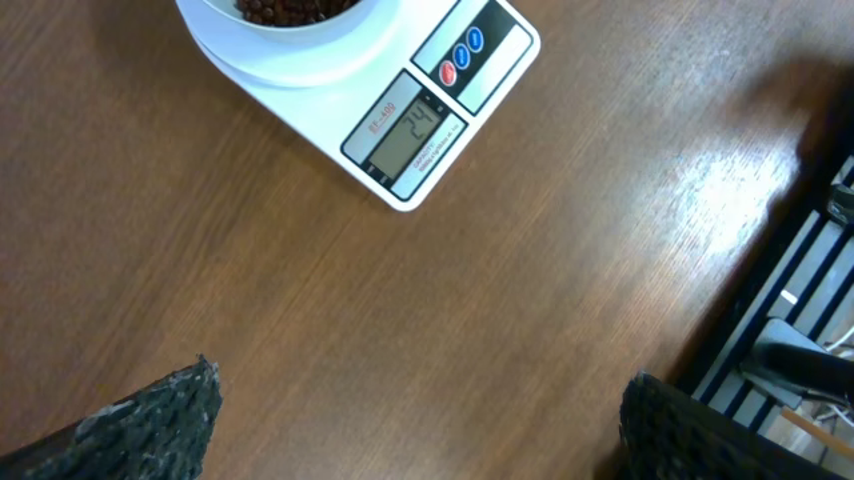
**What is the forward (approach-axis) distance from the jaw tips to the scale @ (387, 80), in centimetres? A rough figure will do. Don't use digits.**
Twenty-two centimetres

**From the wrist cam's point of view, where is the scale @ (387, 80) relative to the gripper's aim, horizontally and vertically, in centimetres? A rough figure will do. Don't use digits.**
Three centimetres left, then four centimetres up

